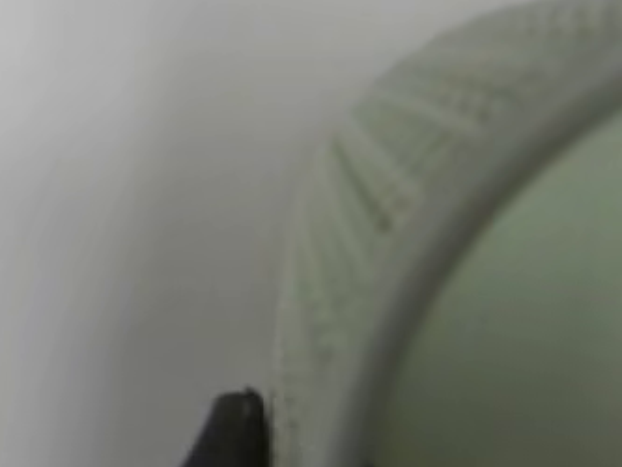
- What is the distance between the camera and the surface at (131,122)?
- About 25.7 cm.
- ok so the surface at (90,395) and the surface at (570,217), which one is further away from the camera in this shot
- The surface at (90,395).
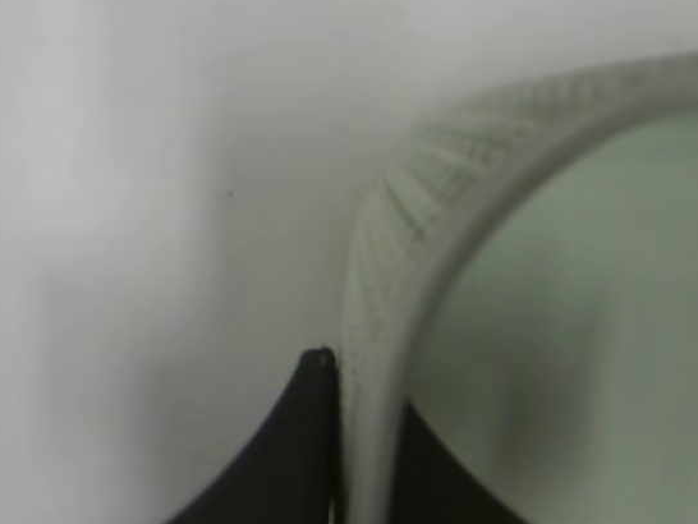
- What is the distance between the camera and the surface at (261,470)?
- About 7.9 cm.
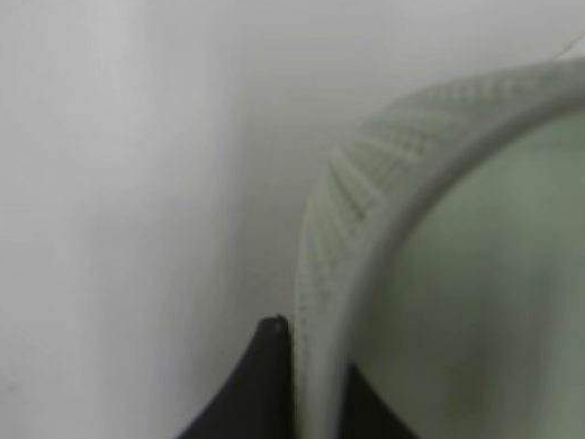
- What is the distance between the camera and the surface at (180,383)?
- About 23.3 cm.
